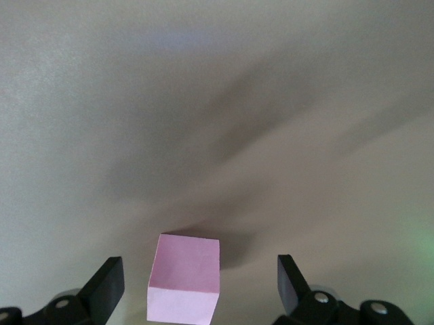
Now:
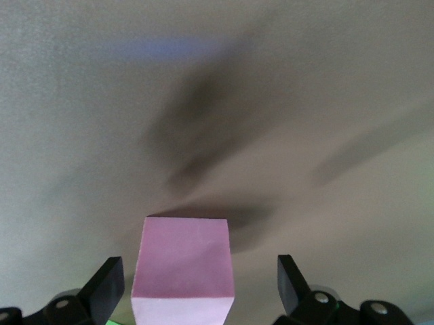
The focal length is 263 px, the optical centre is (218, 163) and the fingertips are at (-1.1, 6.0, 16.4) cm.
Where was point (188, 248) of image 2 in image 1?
[189, 257]
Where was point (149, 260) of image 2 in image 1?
[161, 263]
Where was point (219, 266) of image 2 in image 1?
[210, 271]
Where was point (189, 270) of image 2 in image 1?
[189, 272]
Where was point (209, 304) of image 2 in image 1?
[201, 298]
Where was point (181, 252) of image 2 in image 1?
[184, 259]
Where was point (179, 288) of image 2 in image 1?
[180, 283]
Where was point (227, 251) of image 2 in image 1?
[217, 262]
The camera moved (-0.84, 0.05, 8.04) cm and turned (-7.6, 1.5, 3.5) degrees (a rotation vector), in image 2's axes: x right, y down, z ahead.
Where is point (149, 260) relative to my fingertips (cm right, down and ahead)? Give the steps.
Match in image 1: (161, 263)
Lens distortion: small
With the camera's turn undone = (161, 263) rotated by (7.6, -1.5, -3.5) degrees = (161, 229)
Disparity in y = 229 - 260 = -31 px
Pixels from centre = 229 - 163 = 66 px
Depth = (focal length · move down - pixels from centre · move ahead) / disparity = (263 · 0.05 - 66 · 8.04) / (-31) = (13.15 - 530.64) / (-31) = -517.49 / (-31) = 16.7 cm
Right of the camera = (x - centre x) · depth / focal length = (149 - 218) · 16.7 / 263 = -4.4 cm
Down from the camera = (y - centre y) · depth / focal length = (260 - 163) · 16.7 / 263 = 6.2 cm
Offset = (right, down, depth) - fingertips = (-4.4, 6.2, 16.7) - (-1.1, 6.0, 16.4) = (-3.3, 0.2, 0.3) cm
Between the fingers? maybe
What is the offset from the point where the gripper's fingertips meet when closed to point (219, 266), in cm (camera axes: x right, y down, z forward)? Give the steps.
Match in image 1: (210, 271)
Lens distortion: small
With the camera's turn undone = (210, 271) rotated by (7.6, -1.5, -3.5) degrees = (209, 233)
Disparity in y = 233 - 266 = -33 px
Pixels from centre = 233 - 163 = 70 px
Depth = (focal length · move down - pixels from centre · move ahead) / disparity = (263 · 0.05 - 70 · 8.04) / (-33) = (13.15 - 562.8) / (-33) = -549.65 / (-33) = 16.7 cm
Right of the camera = (x - centre x) · depth / focal length = (219 - 218) · 16.7 / 263 = 0.1 cm
Down from the camera = (y - centre y) · depth / focal length = (266 - 163) · 16.7 / 263 = 6.5 cm
Offset = (right, down, depth) - fingertips = (0.1, 6.5, 16.7) - (-1.1, 6.0, 16.4) = (1.2, 0.5, 0.3) cm
Between the fingers? yes
